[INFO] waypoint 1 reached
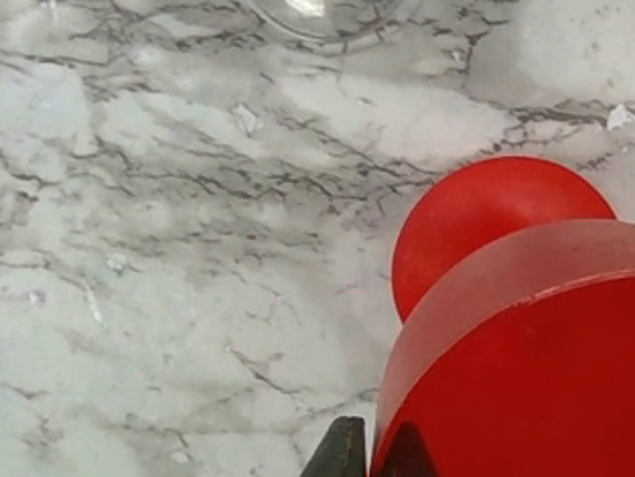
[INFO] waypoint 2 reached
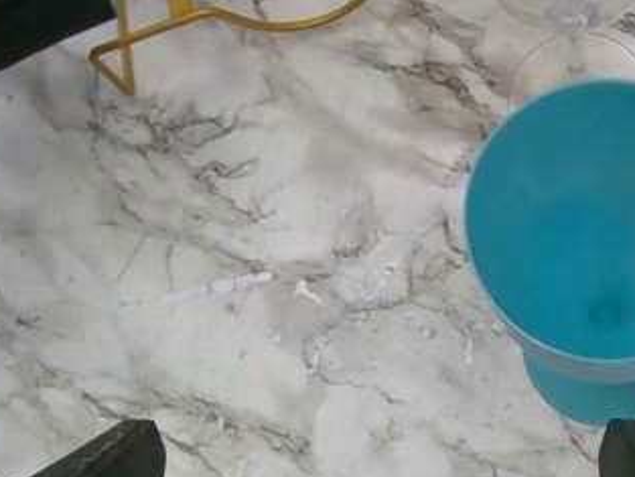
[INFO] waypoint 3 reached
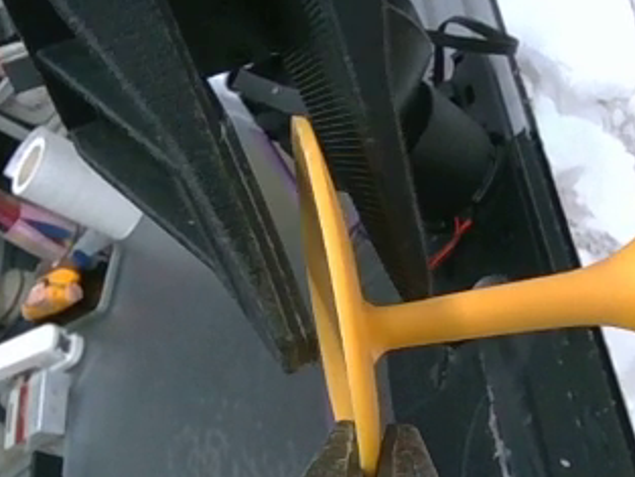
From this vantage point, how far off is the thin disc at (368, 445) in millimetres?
approximately 125 millimeters
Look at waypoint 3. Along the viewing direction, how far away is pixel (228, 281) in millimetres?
approximately 162 millimeters
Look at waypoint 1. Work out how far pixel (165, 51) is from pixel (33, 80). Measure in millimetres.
approximately 48 millimeters
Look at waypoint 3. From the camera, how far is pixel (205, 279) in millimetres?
approximately 706 millimeters
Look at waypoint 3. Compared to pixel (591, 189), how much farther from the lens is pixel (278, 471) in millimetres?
approximately 100 millimeters
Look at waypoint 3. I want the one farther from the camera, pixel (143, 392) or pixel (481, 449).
pixel (143, 392)
